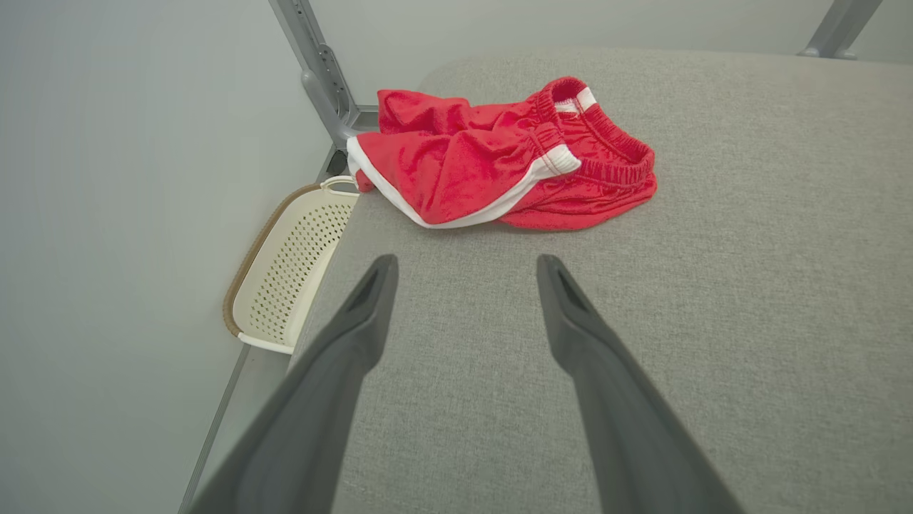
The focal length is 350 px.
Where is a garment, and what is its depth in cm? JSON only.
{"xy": [531, 163], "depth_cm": 24.4}
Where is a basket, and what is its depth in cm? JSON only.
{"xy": [280, 273], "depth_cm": 61.9}
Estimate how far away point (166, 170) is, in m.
0.432
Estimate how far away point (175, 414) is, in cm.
44.7
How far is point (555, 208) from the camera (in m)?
0.263
